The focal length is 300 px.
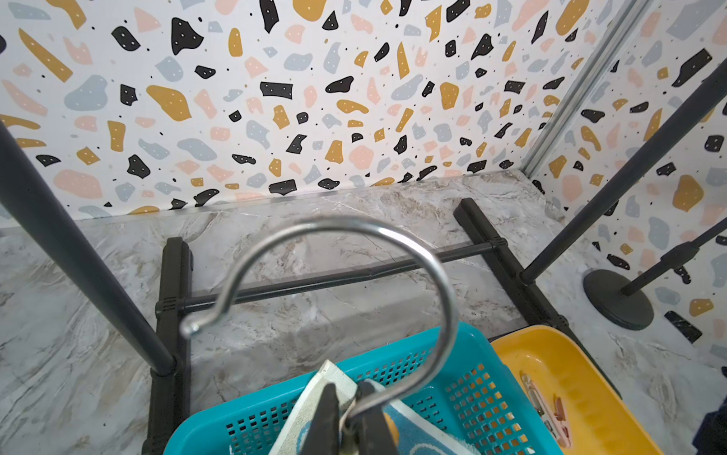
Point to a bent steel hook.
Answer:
(330, 222)

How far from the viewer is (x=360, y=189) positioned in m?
0.678

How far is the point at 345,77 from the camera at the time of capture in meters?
0.489

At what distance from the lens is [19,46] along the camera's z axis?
1.047ft

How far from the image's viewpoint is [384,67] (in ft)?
1.650

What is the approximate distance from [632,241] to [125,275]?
92.7cm

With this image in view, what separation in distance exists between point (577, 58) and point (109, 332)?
941 millimetres

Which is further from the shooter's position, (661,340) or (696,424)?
(661,340)

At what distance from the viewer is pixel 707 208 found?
0.543 m

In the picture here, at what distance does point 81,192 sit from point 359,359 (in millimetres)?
490

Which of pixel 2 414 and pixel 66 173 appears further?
pixel 66 173

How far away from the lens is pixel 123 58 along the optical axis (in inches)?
14.34

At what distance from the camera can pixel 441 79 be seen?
564 millimetres

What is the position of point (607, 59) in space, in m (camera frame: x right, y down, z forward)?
(0.488, -0.317, 0.642)

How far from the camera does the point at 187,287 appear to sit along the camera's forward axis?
43.3 cm

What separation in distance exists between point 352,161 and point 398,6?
25.7cm

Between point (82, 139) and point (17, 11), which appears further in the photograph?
point (82, 139)

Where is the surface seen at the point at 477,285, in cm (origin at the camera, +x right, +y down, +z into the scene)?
(20.6, 9.9, 56.6)
